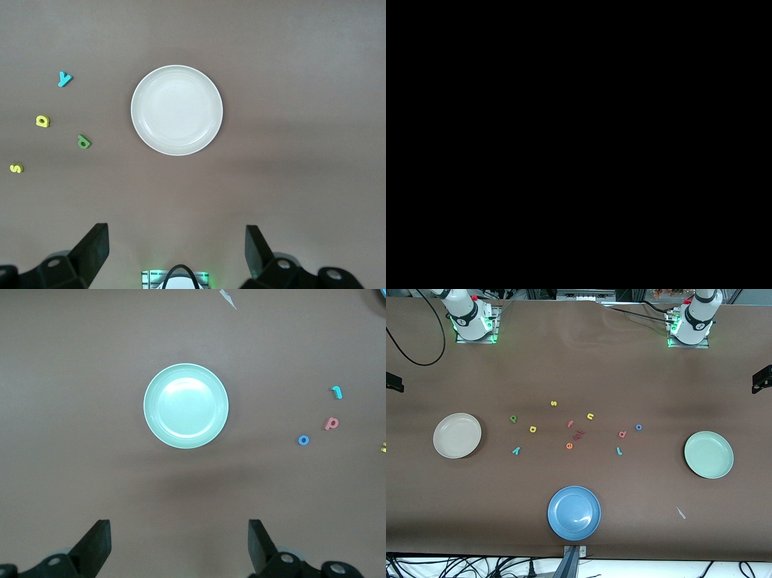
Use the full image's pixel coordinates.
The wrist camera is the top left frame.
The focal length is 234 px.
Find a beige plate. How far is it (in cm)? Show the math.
Position in the image: (176, 110)
Opposite edges: (131, 110), (223, 110)
Span in the image = 223 - 131 = 92 px
Physical span ~ 19.9 cm
Distance from the camera = focal length * physical span / span in the image = 234 * 19.9 / 92 = 50.6 cm
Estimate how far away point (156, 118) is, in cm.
52.8
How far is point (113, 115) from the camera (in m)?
0.531
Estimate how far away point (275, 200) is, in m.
0.606
